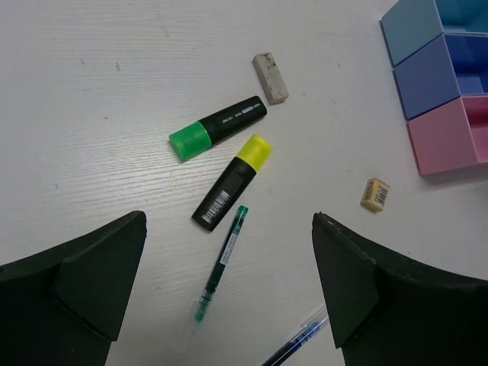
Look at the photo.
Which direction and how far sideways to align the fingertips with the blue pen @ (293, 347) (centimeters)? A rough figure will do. 6 centimeters right or so.
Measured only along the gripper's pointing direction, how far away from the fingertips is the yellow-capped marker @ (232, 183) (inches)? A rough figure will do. Approx. 4 inches.
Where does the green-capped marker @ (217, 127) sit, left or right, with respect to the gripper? Easy: left.
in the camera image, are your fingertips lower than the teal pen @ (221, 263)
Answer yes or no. No.
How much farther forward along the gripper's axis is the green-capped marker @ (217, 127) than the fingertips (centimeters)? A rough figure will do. Something like 14 centimeters.
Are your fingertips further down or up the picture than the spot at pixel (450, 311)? The fingertips are further up in the picture.
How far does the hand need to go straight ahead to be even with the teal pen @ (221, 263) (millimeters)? 38 millimeters forward.
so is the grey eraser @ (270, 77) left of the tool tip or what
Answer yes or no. No.
